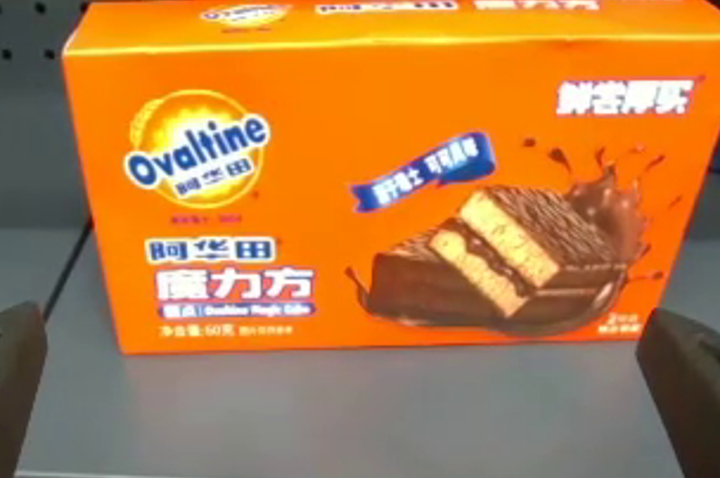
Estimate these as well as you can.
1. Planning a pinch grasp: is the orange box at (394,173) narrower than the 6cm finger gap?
No.
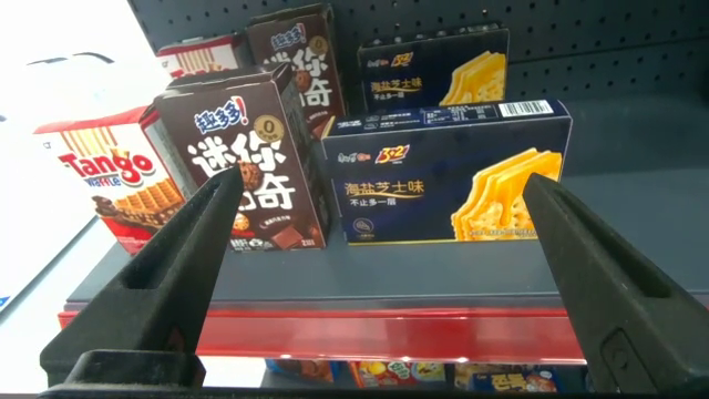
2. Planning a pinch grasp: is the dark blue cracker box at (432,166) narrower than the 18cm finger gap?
Yes.
